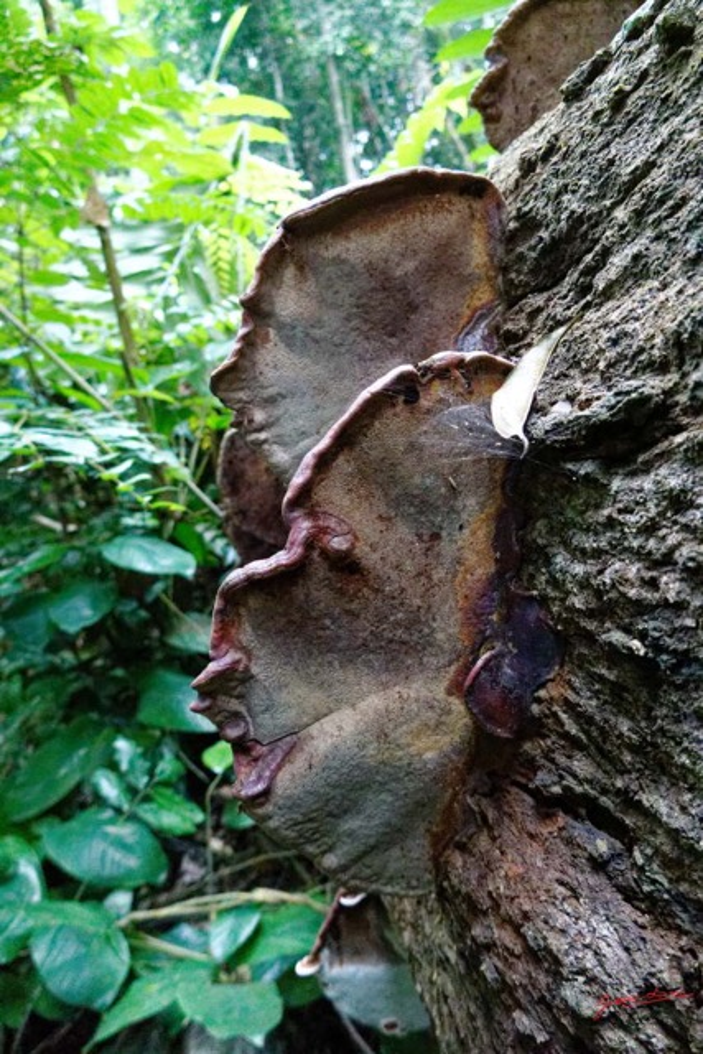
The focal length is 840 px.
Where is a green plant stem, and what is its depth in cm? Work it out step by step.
Location: (221, 904)
Edge pixels: (119, 921), (323, 904)
Apparent size = √((323 - 119)² + (921 - 904)²) = 205 px
Actual size ≈ 15.3 cm
Distance = focal length · actual size / apparent size = 840 · 15.3 / 205 = 62.7 cm
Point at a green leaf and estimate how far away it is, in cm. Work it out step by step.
Location: (107, 850)
Edge pixels: (45, 834), (167, 865)
Apparent size = √((167 - 45)² + (865 - 834)²) = 126 px
Actual size ≈ 8.7 cm
Distance = focal length · actual size / apparent size = 840 · 8.7 / 126 = 58.0 cm
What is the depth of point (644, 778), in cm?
29.6
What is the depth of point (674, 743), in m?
0.28
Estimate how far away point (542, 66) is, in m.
0.45
